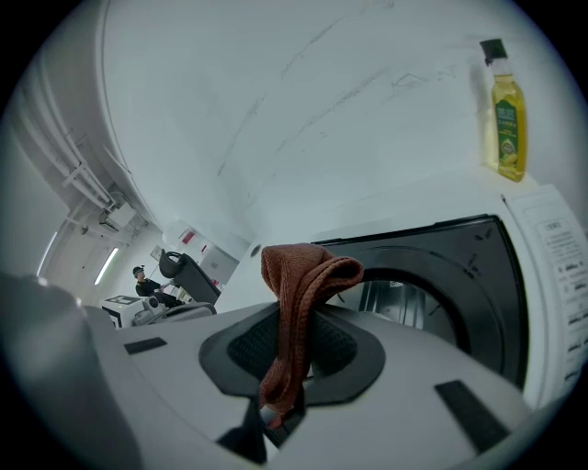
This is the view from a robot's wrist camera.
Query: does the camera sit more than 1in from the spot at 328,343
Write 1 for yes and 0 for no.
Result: 1
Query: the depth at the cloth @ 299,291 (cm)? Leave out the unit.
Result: 9.3
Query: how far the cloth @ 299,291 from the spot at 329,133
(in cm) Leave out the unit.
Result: 27.9
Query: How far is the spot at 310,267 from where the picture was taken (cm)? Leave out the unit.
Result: 10.1
